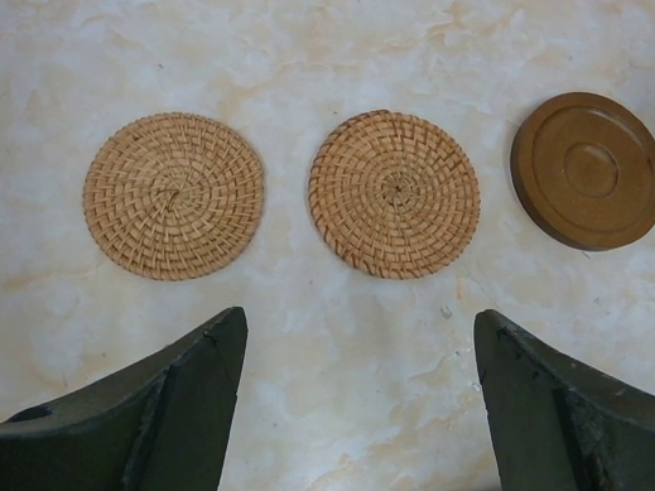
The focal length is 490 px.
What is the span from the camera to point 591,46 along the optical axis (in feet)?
1.155

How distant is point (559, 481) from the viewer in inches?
3.26

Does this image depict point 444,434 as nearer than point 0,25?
Yes

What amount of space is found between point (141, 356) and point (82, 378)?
0.031 meters

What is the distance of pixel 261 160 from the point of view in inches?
11.83

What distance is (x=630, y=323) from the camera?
0.304m

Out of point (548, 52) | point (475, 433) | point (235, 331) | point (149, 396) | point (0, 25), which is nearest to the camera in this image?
point (149, 396)

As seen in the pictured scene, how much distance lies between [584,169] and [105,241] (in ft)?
0.985

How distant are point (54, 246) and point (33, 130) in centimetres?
7.0

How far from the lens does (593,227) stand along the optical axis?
1.008 feet

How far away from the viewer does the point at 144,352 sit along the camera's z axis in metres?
0.267

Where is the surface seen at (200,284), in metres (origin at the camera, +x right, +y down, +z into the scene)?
(-0.071, 0.022, 0.279)

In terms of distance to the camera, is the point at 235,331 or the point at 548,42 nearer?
the point at 235,331

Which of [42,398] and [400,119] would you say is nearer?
[42,398]

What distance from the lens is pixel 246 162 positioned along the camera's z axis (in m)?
0.294

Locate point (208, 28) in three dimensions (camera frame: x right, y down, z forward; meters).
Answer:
(-0.074, -0.136, 0.317)

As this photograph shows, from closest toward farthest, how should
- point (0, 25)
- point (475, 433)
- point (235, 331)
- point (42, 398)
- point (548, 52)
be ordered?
point (235, 331) → point (42, 398) → point (475, 433) → point (0, 25) → point (548, 52)

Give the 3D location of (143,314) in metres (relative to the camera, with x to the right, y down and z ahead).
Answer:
(-0.099, 0.038, 0.271)

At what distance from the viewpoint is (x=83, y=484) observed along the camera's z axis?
2.58 inches

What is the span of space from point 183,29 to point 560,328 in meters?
0.301

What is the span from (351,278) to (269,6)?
18.6 centimetres

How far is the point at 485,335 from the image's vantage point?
13.4 centimetres

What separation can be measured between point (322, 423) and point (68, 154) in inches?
8.18
